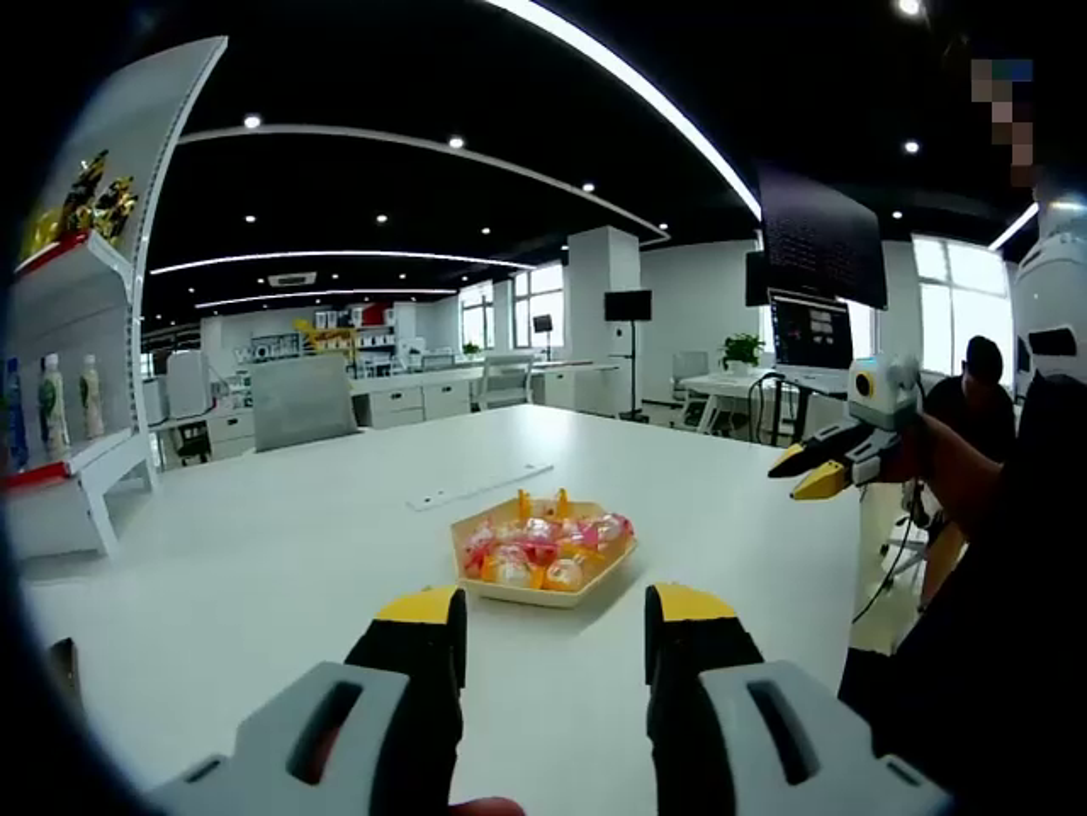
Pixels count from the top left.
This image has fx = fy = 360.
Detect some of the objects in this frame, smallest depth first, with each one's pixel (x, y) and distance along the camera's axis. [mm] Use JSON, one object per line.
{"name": "wrapped lollipop", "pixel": [563, 575], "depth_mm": 326}
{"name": "black monitor", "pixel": [819, 240], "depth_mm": 693}
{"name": "black monitor", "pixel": [809, 332], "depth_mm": 843}
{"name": "gray office chair", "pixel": [303, 400], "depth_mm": 1198}
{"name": "black monitor", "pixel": [756, 271], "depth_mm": 1769}
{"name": "white drawer cabinet", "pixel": [384, 402], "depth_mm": 2247}
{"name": "white drawer cabinet", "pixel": [411, 415], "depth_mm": 2394}
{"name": "white drawer cabinet", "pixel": [440, 400], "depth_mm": 2545}
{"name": "green potted plant", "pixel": [741, 351], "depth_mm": 2666}
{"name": "gray office chair", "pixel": [506, 379], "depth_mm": 2981}
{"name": "white drawer cabinet", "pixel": [559, 391], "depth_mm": 3388}
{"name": "gray office chair", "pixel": [685, 364], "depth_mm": 3621}
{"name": "black monitor", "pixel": [619, 305], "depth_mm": 4014}

